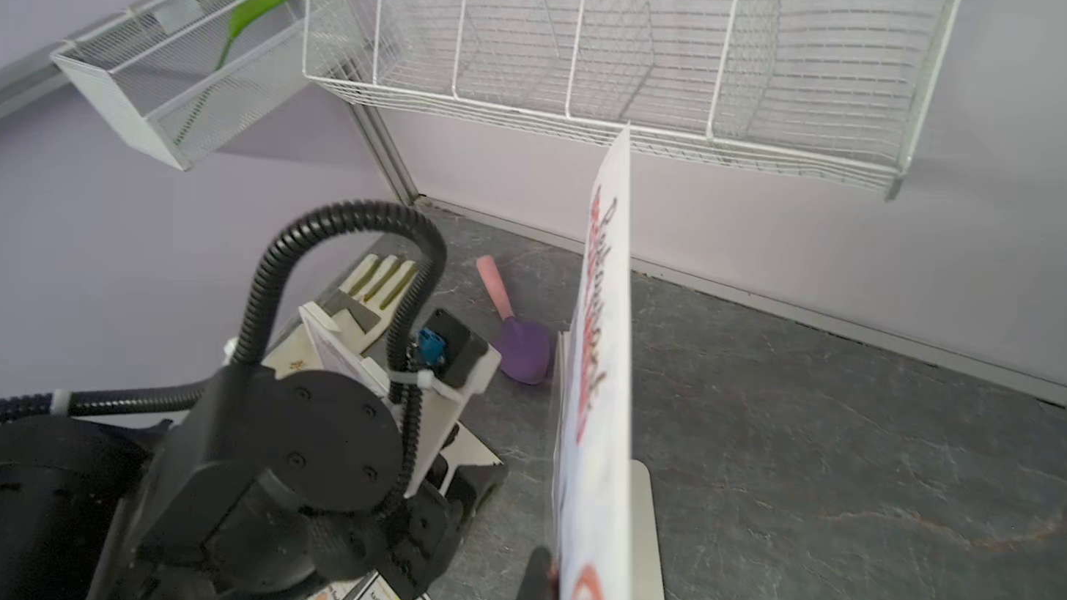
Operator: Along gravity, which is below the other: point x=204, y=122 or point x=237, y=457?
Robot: Point x=204, y=122
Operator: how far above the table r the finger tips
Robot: 0.387 metres
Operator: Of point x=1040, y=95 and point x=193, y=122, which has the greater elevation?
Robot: Point x=193, y=122
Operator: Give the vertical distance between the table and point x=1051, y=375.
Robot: 0.018 metres
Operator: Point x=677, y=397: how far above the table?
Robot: 0.000 metres
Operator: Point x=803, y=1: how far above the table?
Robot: 0.312 metres
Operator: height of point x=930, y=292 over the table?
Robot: 0.071 metres
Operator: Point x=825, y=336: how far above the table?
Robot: 0.000 metres
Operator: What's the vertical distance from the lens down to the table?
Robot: 0.490 metres
